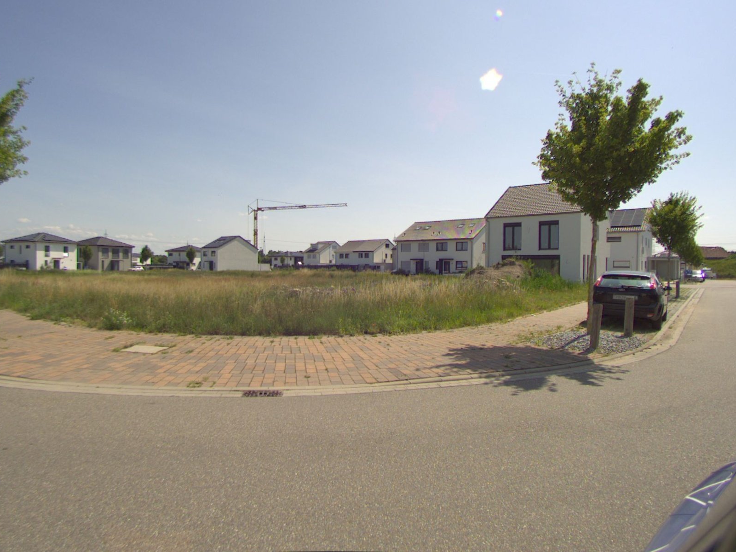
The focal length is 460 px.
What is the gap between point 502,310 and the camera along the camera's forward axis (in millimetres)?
13785

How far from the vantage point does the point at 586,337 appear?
9.82m

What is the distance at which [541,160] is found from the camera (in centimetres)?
1105

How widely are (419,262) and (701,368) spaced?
225ft

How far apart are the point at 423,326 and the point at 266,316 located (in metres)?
3.80

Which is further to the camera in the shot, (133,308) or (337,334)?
(133,308)

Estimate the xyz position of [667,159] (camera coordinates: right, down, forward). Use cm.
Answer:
(624, -234, 1003)

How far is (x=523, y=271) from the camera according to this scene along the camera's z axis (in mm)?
32763

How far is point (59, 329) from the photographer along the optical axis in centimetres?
1005

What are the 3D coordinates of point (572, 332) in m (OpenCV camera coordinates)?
(4.45, 1.20, 10.41)

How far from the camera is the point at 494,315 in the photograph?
42.6 ft

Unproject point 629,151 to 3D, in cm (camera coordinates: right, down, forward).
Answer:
(515, -239, 945)

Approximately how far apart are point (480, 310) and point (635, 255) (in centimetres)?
5407

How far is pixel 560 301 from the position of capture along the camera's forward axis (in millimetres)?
19192

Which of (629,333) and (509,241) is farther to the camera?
(509,241)

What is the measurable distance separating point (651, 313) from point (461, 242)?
60.3 meters

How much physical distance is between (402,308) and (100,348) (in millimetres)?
7105

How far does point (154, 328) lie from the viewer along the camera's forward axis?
9993mm

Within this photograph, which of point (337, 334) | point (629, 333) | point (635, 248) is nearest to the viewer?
point (337, 334)

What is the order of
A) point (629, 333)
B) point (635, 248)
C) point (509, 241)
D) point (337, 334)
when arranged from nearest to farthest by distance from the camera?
point (337, 334) → point (629, 333) → point (509, 241) → point (635, 248)

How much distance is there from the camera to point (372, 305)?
11985 millimetres

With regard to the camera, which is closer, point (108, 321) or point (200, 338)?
point (200, 338)

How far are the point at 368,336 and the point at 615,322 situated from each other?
24.9 feet
